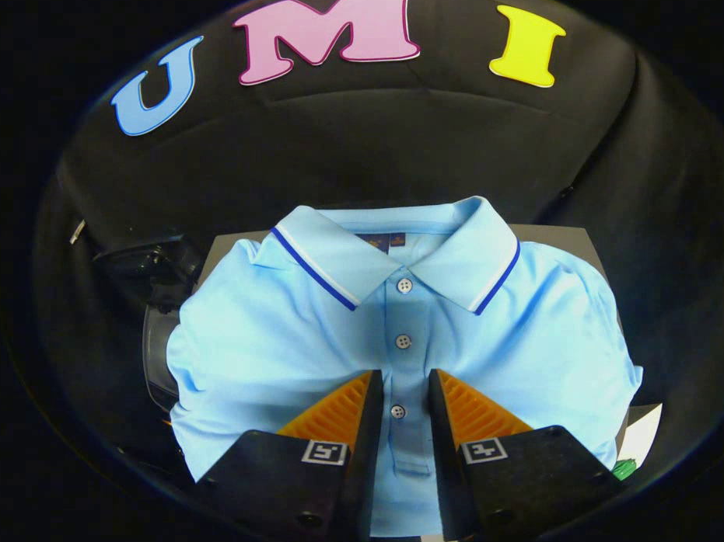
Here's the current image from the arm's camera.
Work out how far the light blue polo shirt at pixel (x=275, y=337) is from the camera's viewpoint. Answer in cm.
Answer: 15.4 centimeters
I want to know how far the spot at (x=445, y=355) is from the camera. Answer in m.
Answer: 0.133 meters
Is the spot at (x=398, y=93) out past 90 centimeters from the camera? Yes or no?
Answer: no
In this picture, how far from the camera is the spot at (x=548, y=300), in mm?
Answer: 133 millimeters
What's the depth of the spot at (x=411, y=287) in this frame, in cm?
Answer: 15.6 centimeters
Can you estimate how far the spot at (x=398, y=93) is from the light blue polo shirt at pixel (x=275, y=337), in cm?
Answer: 51.6 centimeters
